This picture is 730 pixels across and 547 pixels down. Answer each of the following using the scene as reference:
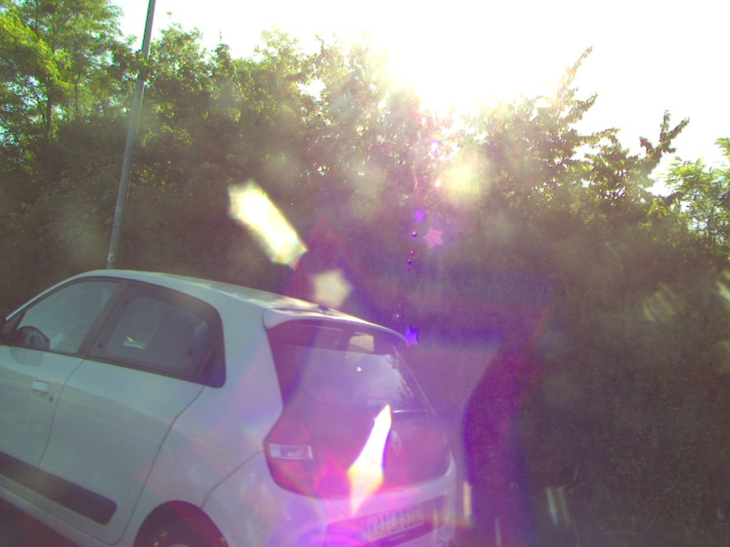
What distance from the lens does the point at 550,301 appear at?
242 inches

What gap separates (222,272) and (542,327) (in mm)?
4553

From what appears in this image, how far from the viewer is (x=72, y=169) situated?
14756 mm

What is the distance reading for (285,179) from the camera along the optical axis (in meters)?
10.1

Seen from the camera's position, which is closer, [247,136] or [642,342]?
[642,342]

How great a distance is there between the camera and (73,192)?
12.7 m

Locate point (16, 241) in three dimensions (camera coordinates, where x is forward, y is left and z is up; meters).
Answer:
(12.43, 6.94, 0.61)

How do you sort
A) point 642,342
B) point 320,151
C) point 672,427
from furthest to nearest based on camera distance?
point 320,151 → point 642,342 → point 672,427

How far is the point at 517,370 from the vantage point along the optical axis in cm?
569

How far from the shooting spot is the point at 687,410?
466 cm

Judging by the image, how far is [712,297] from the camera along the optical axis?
6042 mm

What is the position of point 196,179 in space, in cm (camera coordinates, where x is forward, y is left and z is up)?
(906, 247, 132)

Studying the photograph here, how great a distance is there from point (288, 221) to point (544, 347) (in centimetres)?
476

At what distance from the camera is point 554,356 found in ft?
17.2

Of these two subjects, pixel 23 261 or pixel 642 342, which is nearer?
pixel 642 342

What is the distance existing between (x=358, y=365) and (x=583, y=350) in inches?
117

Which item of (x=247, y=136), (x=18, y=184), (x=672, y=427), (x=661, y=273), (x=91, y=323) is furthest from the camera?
(x=18, y=184)

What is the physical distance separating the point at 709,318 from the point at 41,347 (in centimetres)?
544

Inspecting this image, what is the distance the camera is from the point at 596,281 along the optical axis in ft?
22.3

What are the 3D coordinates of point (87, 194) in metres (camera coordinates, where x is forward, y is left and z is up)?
(12.21, 5.44, 1.49)

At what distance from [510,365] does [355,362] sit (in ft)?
10.4

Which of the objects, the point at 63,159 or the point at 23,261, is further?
the point at 63,159

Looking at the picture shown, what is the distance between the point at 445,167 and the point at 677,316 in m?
7.00
